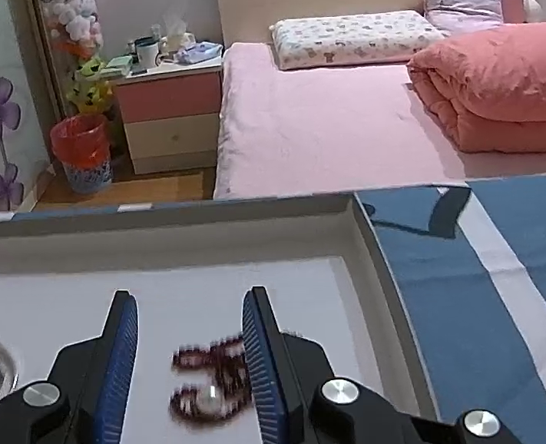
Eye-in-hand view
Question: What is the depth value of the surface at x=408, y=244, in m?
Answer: 0.317 m

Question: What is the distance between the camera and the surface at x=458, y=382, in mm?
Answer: 219 mm

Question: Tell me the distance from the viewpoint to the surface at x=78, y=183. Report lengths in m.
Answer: 1.932 m

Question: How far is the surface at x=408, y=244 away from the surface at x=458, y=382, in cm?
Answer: 11.7 cm

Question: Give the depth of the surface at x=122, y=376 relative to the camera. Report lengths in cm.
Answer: 9.5 cm

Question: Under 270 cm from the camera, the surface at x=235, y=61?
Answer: yes

